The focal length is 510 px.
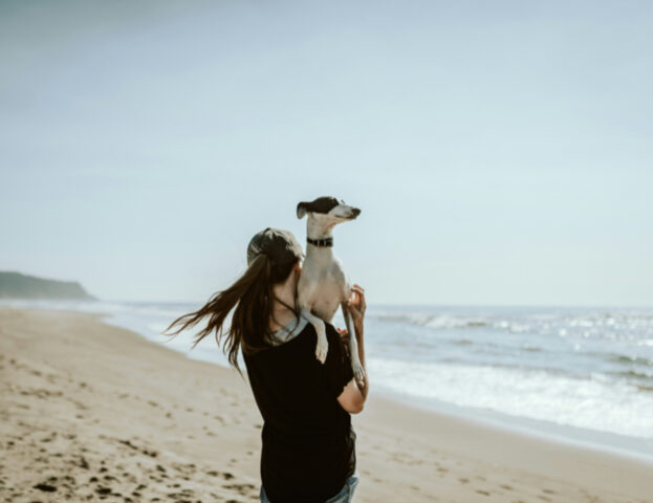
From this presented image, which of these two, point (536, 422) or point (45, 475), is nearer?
point (45, 475)

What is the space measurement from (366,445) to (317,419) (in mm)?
5179

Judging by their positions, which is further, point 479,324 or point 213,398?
point 479,324

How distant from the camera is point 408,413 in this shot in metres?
8.66

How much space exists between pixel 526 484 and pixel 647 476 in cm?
152

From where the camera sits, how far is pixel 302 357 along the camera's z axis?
1730mm

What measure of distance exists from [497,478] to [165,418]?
431cm

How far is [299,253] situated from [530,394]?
973 cm

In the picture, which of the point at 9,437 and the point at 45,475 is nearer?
the point at 45,475

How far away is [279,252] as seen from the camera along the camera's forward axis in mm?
1859

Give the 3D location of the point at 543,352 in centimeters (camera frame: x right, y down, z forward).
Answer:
(739, 345, 1734)

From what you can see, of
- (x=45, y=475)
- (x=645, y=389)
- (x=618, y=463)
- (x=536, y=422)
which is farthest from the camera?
(x=645, y=389)

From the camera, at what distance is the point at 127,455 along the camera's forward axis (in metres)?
4.83

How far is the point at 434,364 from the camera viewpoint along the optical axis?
14180 millimetres

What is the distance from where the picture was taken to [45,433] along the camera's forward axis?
5.04 m

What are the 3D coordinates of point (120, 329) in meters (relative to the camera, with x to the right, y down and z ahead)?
(-9.15, 3.46, 22.56)

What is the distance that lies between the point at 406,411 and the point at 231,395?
3155 millimetres

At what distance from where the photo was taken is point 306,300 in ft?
6.64

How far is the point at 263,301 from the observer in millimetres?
1812

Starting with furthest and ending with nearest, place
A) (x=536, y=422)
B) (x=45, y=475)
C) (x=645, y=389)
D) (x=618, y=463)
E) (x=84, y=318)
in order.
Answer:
(x=84, y=318), (x=645, y=389), (x=536, y=422), (x=618, y=463), (x=45, y=475)

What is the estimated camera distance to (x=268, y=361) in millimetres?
1771

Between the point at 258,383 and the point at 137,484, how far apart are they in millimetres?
2970

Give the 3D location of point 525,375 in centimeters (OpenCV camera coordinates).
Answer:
(489, 305, 1251)
